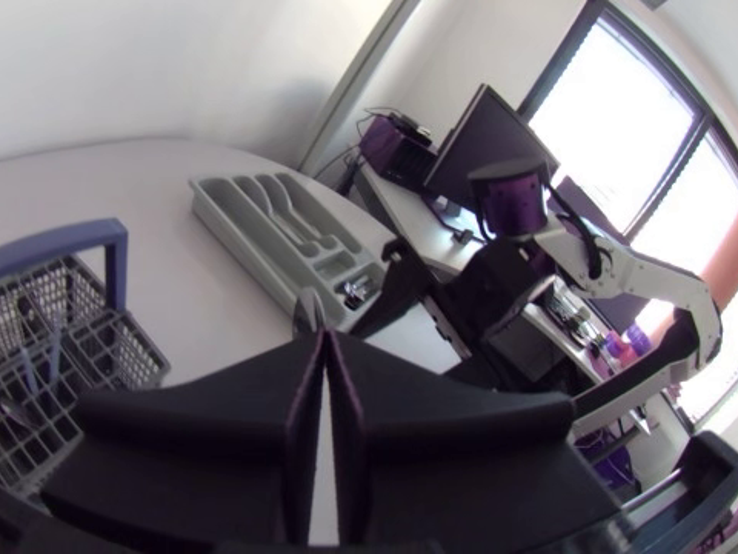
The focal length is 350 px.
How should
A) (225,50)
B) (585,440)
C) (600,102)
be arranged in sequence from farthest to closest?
(600,102) → (585,440) → (225,50)

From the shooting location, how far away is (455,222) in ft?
4.907

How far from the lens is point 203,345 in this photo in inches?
15.44

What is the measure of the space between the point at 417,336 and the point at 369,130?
3.462 feet

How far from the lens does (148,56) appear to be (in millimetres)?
487

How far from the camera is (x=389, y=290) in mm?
271

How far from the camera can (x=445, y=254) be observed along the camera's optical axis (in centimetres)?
115.4

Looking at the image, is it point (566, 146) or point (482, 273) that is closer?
point (482, 273)

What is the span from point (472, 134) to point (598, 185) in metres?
1.446

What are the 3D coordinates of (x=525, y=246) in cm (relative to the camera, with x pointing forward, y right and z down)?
(26.9, 13.0, -2.3)

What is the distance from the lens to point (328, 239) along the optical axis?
676 mm

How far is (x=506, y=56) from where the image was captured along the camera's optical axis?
1760mm

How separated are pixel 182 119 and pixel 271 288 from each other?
54.5 centimetres

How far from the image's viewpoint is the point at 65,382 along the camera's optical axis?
161 mm

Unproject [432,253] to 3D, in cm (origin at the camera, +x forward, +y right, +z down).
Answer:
(109.0, 20.3, -7.3)

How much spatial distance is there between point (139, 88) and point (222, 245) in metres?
0.406

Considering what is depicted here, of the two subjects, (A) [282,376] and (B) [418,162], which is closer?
(A) [282,376]

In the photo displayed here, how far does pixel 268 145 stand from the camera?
1.144 m

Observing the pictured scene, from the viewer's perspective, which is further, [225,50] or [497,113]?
[497,113]

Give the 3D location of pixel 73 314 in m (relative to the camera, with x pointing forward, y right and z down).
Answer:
(0.195, -0.224, 0.034)

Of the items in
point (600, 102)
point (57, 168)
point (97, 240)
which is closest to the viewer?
point (97, 240)

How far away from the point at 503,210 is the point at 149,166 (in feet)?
2.096

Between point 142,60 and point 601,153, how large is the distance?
8.205ft
